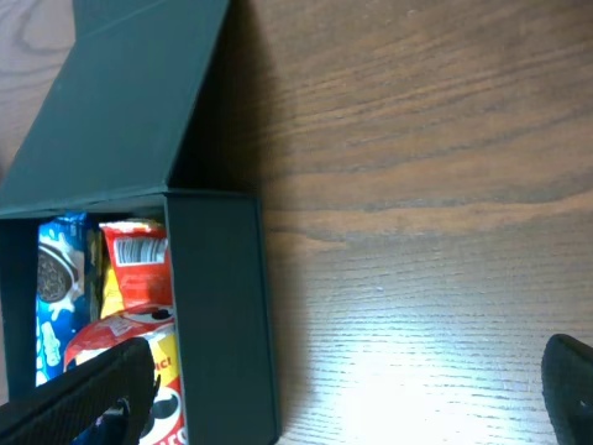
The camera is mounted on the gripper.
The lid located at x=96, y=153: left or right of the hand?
Left for the lid located at x=96, y=153.

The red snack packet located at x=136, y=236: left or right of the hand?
Left for the red snack packet located at x=136, y=236.

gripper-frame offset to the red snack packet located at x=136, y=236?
It's 14.8 cm to the left, 5.7 cm down and 18.1 cm forward in the gripper's frame.

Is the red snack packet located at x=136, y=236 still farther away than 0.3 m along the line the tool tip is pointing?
No.

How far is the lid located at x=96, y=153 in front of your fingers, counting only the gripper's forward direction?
18.9 cm.

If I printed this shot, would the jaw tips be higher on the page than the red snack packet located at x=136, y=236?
No.

